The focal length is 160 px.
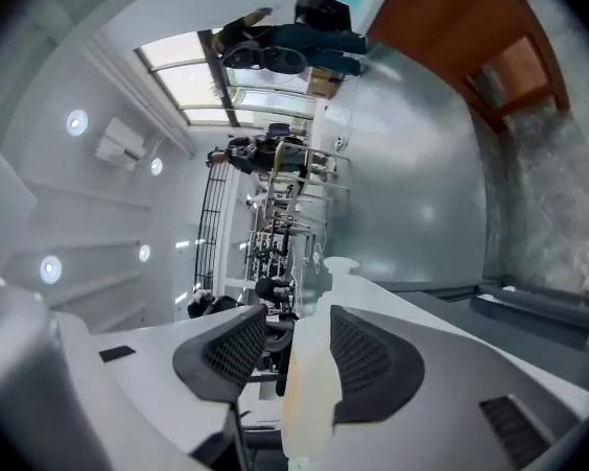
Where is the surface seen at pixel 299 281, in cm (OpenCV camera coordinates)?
(9.9, 96.3, 323.4)

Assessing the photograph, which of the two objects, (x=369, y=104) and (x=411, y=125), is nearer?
(x=411, y=125)

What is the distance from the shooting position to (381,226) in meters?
0.862

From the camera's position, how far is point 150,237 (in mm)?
5046

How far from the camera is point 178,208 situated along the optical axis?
17.953 feet

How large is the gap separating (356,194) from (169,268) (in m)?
7.274

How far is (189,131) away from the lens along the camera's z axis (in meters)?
4.449

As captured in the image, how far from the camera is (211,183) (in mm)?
5677

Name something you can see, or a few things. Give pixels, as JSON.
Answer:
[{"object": "bottle", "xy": [309, 389]}]

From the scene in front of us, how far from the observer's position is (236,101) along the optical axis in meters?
3.578

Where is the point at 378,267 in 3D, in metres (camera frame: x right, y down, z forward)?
(0.483, 0.190, 0.840)

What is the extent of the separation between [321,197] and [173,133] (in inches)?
232.81

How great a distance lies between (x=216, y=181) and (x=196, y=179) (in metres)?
0.911

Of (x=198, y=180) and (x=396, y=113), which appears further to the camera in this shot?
(x=198, y=180)

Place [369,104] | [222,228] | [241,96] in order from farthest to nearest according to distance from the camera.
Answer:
[222,228], [241,96], [369,104]

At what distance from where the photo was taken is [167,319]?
5.320 m

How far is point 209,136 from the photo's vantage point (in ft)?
15.824

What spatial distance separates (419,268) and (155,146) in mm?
6923
